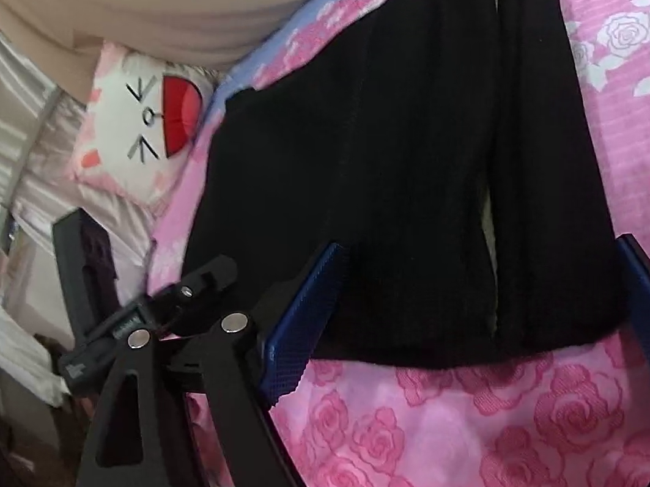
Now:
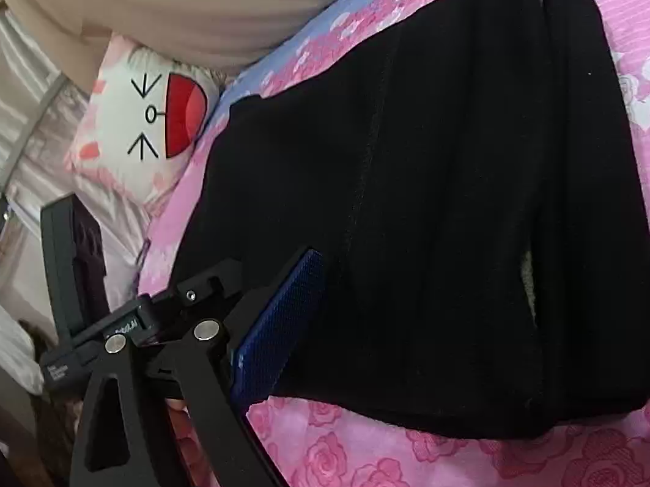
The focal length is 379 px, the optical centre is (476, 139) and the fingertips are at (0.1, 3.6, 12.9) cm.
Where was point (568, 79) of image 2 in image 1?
[524, 47]
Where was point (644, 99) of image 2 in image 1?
[598, 62]
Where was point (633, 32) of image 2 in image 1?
[590, 2]
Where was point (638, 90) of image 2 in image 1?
[593, 55]
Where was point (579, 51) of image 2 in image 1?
[532, 25]
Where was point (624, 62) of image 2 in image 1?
[580, 30]
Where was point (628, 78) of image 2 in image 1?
[584, 44]
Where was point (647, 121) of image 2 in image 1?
[600, 82]
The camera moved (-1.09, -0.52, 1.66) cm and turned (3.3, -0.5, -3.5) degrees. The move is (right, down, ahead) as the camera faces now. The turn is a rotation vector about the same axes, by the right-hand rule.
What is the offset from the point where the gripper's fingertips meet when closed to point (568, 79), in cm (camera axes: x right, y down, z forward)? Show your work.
In image 1: (524, 47)
Lens distortion: small
Without the rotation = (524, 47) rotated by (-3.3, 0.5, 3.5) degrees = (532, 73)
Parallax in x = 532 - 568 = -36 px
Pixels from centre = 532 - 476 = 56 px
Depth = (focal length * move right - pixels from centre * move ahead) / parallax = (379 * (-1.09) - 56 * 1.66) / (-36) = (-413.11 - 92.96) / (-36) = -506.07 / (-36) = 14.1 cm
Right of the camera = (x - centre x) * depth / focal length = (568 - 476) * 14.1 / 379 = 3.4 cm
Down from the camera = (y - centre y) * depth / focal length = (79 - 139) * 14.1 / 379 = -2.2 cm
Offset = (right, down, depth) - fingertips = (3.4, -2.2, 14.1) - (0.1, 3.6, 12.9) = (3.3, -5.8, 1.2) cm
Between the fingers? no
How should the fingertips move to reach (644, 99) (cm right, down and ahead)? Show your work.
In image 1: (598, 62)
Lens distortion: too large to triangulate
Depth ≈ 14.0 cm
Right of the camera ≈ 6.7 cm
Down from the camera ≈ -1.6 cm
Offset = (right, down, depth) - fingertips = (6.7, -1.6, 14.0) - (0.1, 3.6, 12.9) = (6.6, -5.2, 1.1) cm
Between the fingers? no
